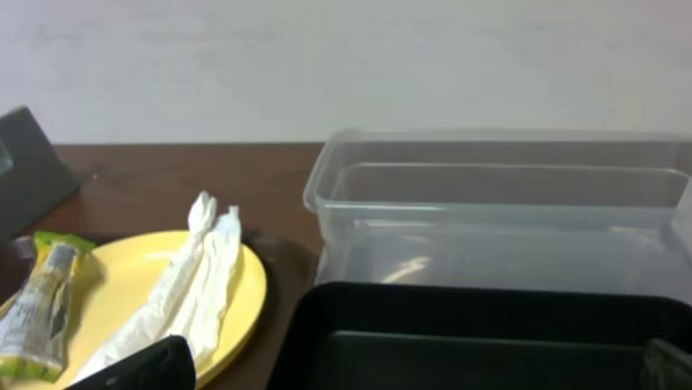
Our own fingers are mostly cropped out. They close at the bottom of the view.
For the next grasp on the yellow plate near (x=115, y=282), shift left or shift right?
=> Left
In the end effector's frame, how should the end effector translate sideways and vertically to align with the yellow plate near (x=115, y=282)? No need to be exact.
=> Left by 24 cm and down by 13 cm
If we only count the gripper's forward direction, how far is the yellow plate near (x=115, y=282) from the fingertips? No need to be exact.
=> 24 cm
